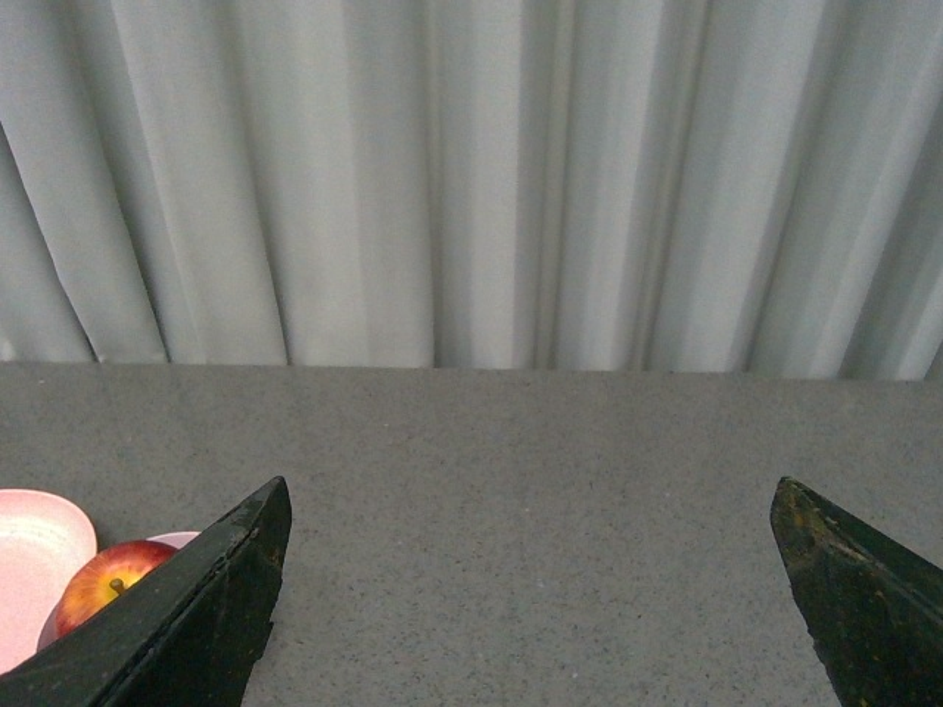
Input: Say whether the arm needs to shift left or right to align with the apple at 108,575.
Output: I'm going with left.
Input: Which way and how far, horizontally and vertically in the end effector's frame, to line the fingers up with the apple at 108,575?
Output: Move the gripper 21.7 cm left and 20.3 cm down.
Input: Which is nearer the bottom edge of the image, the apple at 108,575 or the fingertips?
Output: The apple at 108,575 is closer to the bottom edge than the fingertips.
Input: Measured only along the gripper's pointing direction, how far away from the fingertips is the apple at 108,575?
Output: About 15.0 cm along the axis.
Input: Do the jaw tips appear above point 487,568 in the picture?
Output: Yes.
